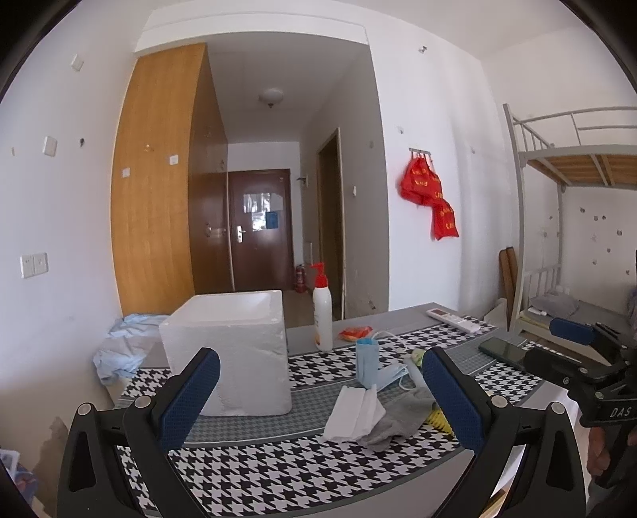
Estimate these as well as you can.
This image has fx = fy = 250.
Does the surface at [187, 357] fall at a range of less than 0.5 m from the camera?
yes

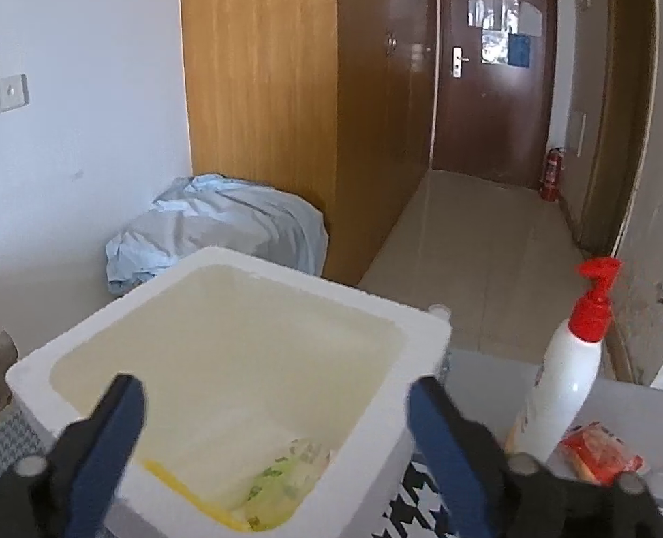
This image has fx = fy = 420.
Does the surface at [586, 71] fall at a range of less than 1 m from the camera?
no

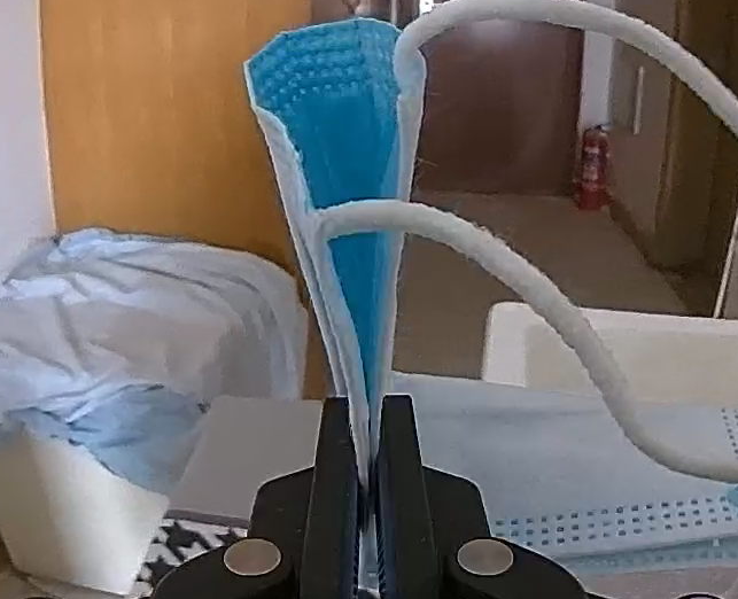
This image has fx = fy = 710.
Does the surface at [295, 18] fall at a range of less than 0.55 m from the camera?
no

